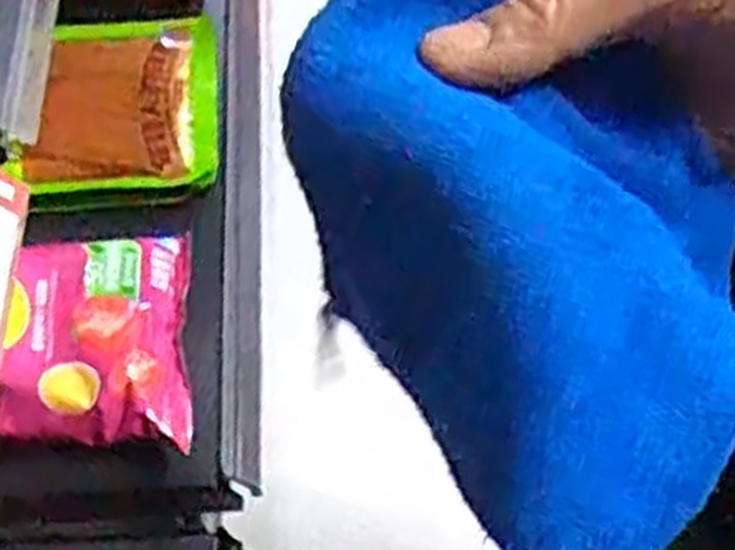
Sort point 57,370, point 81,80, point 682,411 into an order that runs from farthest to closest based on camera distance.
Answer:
point 81,80, point 57,370, point 682,411

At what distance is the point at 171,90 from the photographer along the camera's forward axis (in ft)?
2.759

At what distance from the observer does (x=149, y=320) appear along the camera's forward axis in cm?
69.5

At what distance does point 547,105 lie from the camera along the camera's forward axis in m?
0.280

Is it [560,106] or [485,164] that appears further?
[560,106]

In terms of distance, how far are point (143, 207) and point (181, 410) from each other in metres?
0.185

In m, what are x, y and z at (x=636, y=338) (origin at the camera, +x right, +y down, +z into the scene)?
(0.058, 0.014, 0.245)

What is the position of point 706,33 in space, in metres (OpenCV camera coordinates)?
(0.079, -0.056, 0.269)

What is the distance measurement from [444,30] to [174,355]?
453mm

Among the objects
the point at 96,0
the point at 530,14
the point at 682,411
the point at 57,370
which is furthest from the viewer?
the point at 96,0

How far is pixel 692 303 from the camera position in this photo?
0.838ft

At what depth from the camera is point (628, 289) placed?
24.8 cm

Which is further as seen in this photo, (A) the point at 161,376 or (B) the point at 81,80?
(B) the point at 81,80

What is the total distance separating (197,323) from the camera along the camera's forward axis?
2.500 feet

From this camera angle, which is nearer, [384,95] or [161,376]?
[384,95]

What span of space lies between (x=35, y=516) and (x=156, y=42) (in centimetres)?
37.5

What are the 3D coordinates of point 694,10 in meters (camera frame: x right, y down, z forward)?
(0.074, -0.060, 0.263)

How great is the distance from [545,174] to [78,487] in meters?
0.499

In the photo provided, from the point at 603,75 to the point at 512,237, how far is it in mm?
60

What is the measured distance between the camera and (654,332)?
0.246 m

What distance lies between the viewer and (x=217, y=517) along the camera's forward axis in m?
0.693

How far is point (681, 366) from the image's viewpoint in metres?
0.245
